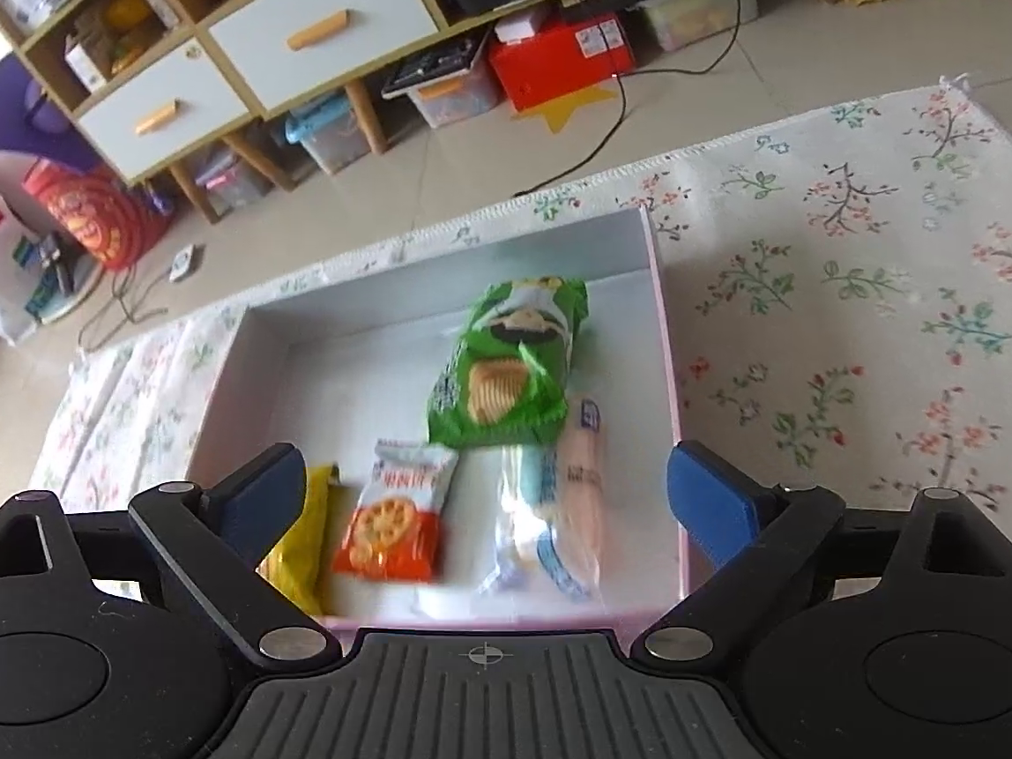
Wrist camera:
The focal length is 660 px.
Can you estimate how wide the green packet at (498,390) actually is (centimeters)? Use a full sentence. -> The real-world width of the green packet at (498,390) is close to 4.9 cm.
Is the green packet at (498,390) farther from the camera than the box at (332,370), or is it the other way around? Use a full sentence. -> Of the green packet at (498,390) and the box at (332,370), the camera is farther from the box.
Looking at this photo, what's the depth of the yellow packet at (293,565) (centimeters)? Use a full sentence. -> The yellow packet at (293,565) is at a depth of 28.2 cm.
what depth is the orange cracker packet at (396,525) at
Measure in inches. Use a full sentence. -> The orange cracker packet at (396,525) lies at roughly 11.3 in from the camera.
